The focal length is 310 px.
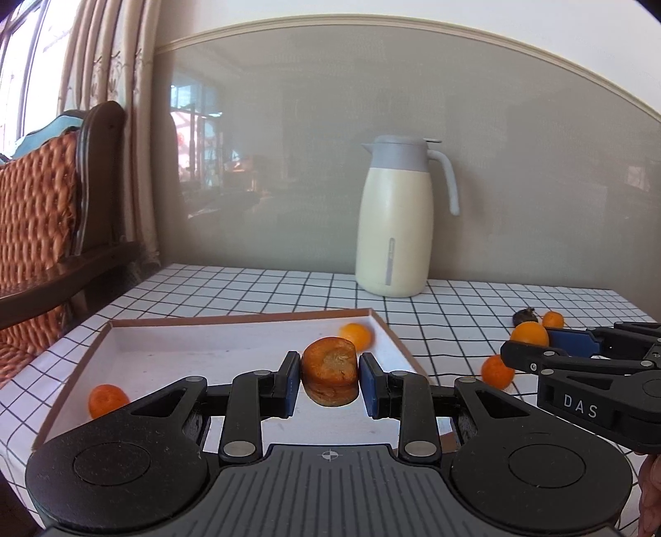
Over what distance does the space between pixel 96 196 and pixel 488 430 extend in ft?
2.412

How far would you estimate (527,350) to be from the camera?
0.165 metres

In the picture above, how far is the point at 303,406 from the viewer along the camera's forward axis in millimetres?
279

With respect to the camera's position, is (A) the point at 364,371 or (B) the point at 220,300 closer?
(A) the point at 364,371

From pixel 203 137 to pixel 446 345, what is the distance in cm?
64.1

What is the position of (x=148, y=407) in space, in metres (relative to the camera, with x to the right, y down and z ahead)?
(-0.053, 0.036, 0.074)

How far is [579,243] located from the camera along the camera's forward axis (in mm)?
584

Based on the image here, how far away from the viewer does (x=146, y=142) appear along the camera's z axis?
0.577m

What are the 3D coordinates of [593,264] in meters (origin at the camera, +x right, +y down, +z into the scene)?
(0.696, -0.054, 0.594)

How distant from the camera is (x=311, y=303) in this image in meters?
0.501

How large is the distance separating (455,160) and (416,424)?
62.4 centimetres

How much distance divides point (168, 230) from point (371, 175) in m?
0.507

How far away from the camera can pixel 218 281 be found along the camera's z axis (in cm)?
57.5

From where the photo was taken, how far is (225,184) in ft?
2.085

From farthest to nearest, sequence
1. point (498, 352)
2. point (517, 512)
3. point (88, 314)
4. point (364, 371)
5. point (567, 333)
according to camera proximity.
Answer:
point (88, 314)
point (498, 352)
point (567, 333)
point (364, 371)
point (517, 512)

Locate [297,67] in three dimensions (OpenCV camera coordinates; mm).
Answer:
(-68, -456, 532)

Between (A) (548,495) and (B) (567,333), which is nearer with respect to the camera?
(A) (548,495)

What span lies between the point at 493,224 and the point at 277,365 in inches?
21.34

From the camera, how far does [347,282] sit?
589 millimetres

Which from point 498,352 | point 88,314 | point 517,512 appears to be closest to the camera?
point 517,512

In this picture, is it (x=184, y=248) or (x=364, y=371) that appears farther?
(x=184, y=248)

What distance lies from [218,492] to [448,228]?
2.146ft

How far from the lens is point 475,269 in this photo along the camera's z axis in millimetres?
640
